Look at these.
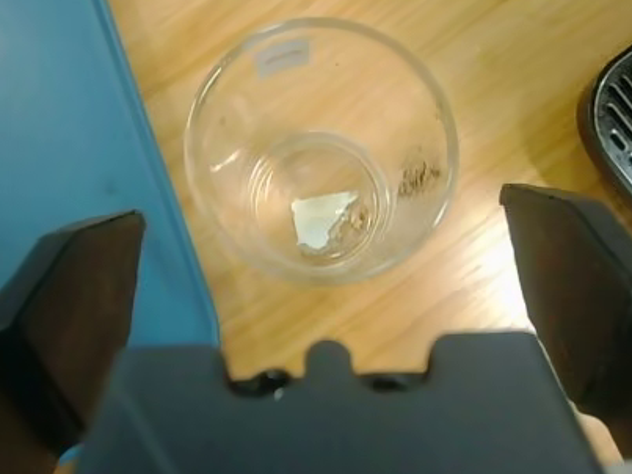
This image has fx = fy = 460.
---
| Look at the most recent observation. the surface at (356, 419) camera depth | 2in |
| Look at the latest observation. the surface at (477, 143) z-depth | 8in |
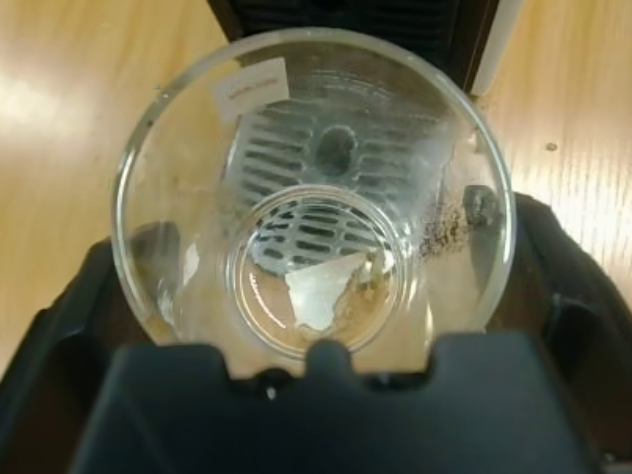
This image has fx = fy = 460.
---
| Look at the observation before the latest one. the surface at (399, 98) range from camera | 8in |
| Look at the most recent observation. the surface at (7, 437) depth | 3in |
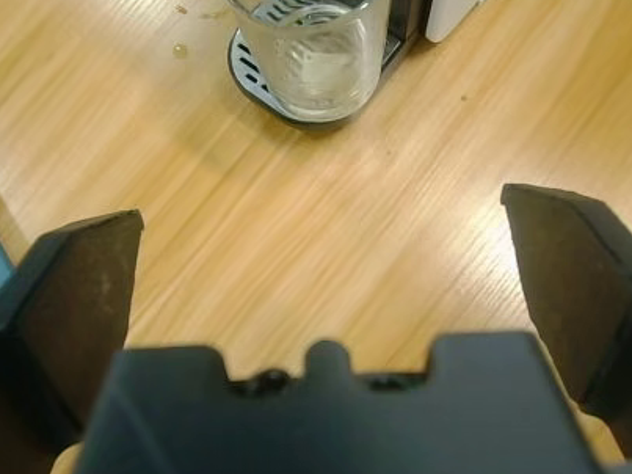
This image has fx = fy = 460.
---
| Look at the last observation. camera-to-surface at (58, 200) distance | 11in |
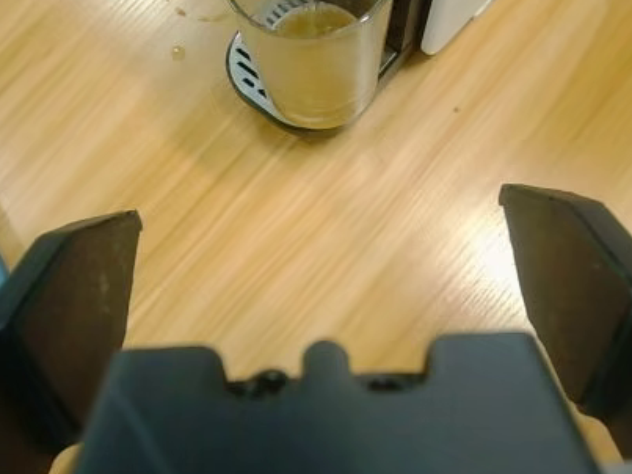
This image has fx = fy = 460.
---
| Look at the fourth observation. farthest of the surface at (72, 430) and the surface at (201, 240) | the surface at (201, 240) |
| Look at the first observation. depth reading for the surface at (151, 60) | 8in |
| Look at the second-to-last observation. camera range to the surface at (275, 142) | 11in |
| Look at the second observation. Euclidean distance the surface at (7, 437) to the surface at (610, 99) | 9in |
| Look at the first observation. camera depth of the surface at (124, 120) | 8in |
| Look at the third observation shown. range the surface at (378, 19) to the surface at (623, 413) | 7in |
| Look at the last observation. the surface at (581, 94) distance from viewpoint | 11in |
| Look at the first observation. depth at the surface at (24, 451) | 3in |
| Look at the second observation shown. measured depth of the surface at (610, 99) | 8in |
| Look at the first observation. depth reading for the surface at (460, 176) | 8in |
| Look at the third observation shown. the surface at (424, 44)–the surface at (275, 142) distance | 4in |
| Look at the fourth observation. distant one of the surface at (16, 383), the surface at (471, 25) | the surface at (471, 25) |
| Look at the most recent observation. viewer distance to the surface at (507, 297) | 10in |
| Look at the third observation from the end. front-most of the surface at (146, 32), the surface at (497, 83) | the surface at (497, 83) |
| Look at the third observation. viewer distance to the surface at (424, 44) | 11in |
